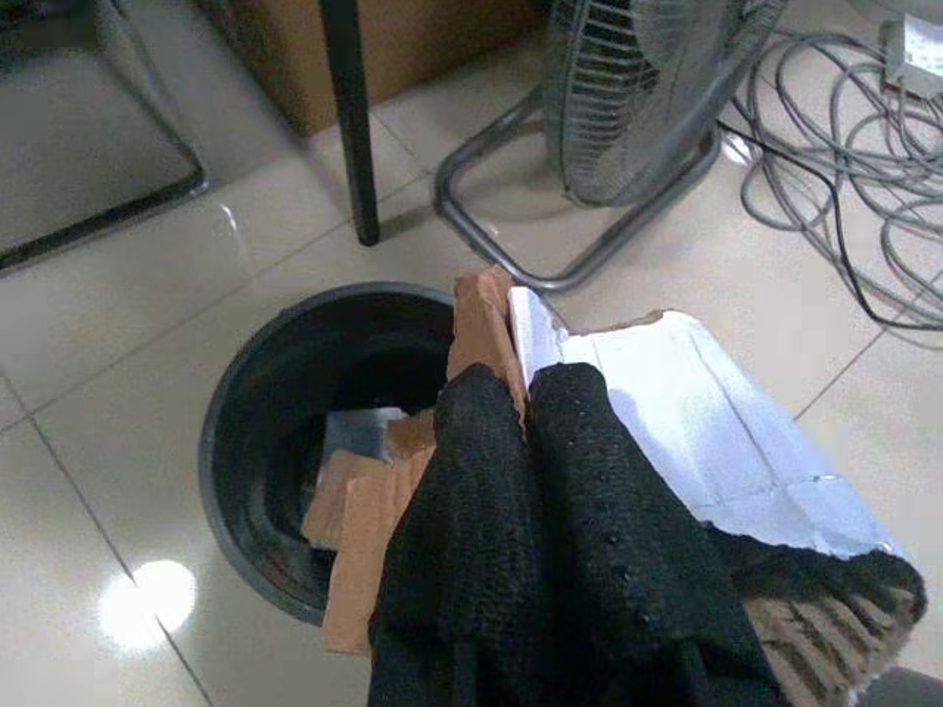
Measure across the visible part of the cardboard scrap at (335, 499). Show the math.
True size ≈ 9.5 cm
Opposite edges: (309, 539), (363, 457)
Size in the image = √((363 − 309)² + (539 − 457)²) = 98 px
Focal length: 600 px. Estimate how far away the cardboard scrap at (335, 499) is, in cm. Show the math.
Depth = focal length × true size ÷ size in the image = 600 × 9.5 ÷ 98 = 58.2 cm
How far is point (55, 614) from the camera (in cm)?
60.1
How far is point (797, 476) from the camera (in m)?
0.10
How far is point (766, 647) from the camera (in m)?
0.09
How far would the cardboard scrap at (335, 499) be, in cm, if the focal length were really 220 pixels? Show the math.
Depth = focal length × true size ÷ size in the image = 220 × 9.5 ÷ 98 = 21.3 cm
